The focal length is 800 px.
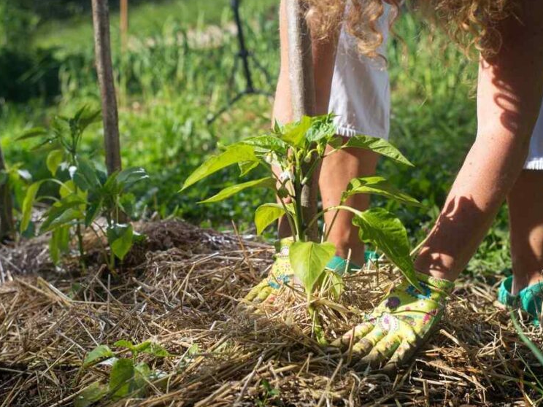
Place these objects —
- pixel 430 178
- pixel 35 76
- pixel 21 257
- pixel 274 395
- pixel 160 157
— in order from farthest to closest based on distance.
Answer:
1. pixel 35 76
2. pixel 160 157
3. pixel 430 178
4. pixel 21 257
5. pixel 274 395

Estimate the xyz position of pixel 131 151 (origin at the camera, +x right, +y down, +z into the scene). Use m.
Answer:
(-0.71, -0.26, 4.08)

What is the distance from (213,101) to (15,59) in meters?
2.16

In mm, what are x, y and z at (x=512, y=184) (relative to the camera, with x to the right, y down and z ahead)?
(542, -42, 1802)

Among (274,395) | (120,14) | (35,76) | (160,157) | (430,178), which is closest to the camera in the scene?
(274,395)

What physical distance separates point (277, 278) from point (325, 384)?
316mm

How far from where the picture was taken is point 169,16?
285 inches

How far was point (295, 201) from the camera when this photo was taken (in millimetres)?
1691

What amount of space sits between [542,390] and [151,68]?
13.1 feet

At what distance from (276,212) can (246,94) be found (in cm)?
287

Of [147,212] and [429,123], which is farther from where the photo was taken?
[429,123]

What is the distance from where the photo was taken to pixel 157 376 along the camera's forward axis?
159 cm

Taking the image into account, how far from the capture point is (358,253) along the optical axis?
2.07 m

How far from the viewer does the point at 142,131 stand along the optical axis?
443 cm

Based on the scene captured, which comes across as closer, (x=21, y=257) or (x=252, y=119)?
(x=21, y=257)

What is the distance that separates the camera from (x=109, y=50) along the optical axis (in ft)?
7.69

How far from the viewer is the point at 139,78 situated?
5.34m

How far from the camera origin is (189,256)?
7.34 feet

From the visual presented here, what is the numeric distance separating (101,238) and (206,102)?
8.74 feet

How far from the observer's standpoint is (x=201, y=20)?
5.66 m

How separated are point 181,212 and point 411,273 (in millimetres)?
1513

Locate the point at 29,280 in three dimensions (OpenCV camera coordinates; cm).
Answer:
(-69, 22, 228)

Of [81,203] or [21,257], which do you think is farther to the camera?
[21,257]
